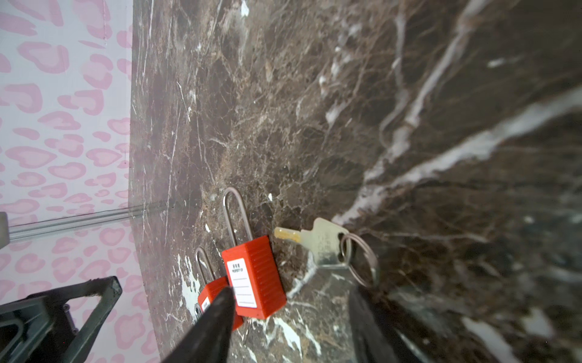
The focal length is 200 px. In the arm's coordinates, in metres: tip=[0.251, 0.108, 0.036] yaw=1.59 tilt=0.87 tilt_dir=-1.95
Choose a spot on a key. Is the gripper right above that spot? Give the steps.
Key: pixel (320, 240)
Where the gripper would land: (324, 273)
Offset right in the picture ~ -0.003 m
Offset up in the picture ~ 0.018 m
Picture right, in the arm's axes = (cos(yaw), sin(yaw)) = (cos(1.59), sin(1.59)) = (-0.019, 1.000)
Picture up, in the arm's axes = (-sin(yaw), cos(yaw)) = (-1.000, -0.019)
Move = offset right * picture right + offset up * picture up = -0.003 * (-0.019, 1.000) + 0.018 * (-1.000, -0.019) = (-0.018, -0.003) m
New position = tip + move = (0.251, 0.108) + (-0.018, -0.003) = (0.233, 0.105) m
Length of the move = sqrt((-0.018)**2 + (-0.003)**2) = 0.018 m
Lined up (within 0.02 m)? 0.018 < 0.02, so yes
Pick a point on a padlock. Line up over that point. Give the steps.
Padlock: pixel (249, 260)
Where the gripper would land: (324, 273)
Offset right in the picture ~ -0.044 m
Offset up in the picture ~ -0.003 m
Picture right, in the arm's axes = (cos(yaw), sin(yaw)) = (cos(1.59), sin(1.59)) = (-0.019, 1.000)
Picture up, in the arm's axes = (-sin(yaw), cos(yaw)) = (-1.000, -0.019)
Move = offset right * picture right + offset up * picture up = -0.044 * (-0.019, 1.000) + (-0.003) * (-1.000, -0.019) = (0.004, -0.044) m
New position = tip + move = (0.251, 0.108) + (0.004, -0.044) = (0.255, 0.064) m
Length of the move = sqrt(0.004**2 + (-0.044)**2) = 0.044 m
Lined up before the move (within 0.02 m)? 0.044 >= 0.02, so no
